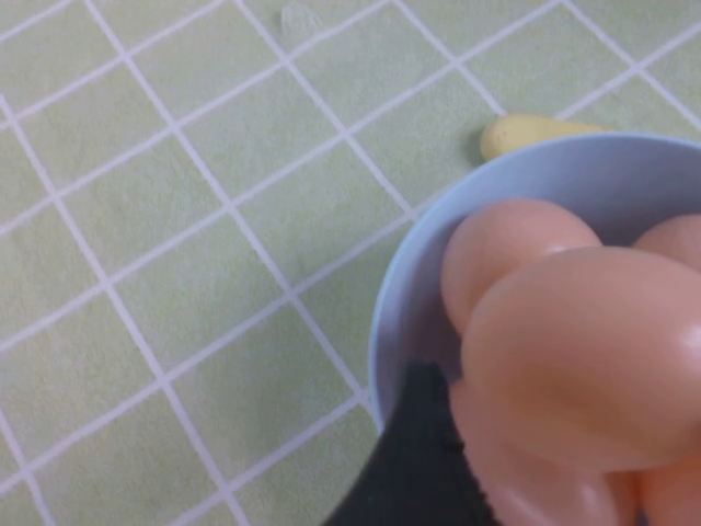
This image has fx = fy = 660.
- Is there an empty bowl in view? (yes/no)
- no
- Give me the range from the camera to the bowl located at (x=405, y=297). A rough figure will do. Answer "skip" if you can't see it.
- approx. 7 inches
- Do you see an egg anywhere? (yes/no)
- yes
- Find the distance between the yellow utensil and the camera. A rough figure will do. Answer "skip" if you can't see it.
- approx. 9 inches
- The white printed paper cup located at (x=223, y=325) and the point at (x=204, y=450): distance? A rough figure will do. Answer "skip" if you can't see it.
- skip
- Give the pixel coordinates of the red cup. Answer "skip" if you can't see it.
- skip
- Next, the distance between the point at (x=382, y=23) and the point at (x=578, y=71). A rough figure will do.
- approx. 3 inches
